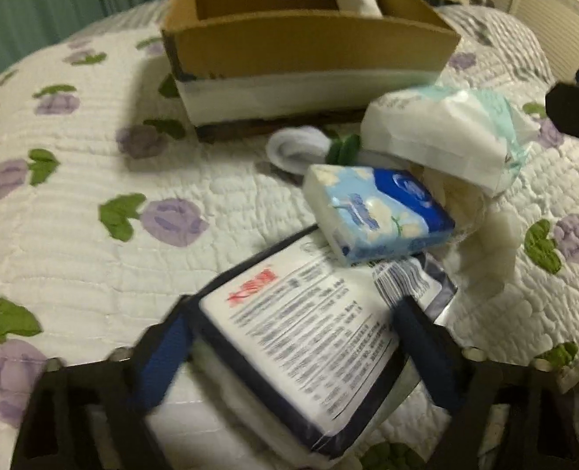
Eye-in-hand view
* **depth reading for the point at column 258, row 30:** 12cm
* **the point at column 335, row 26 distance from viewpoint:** 13cm
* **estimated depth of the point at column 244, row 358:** 8cm
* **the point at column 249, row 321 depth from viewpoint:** 9cm
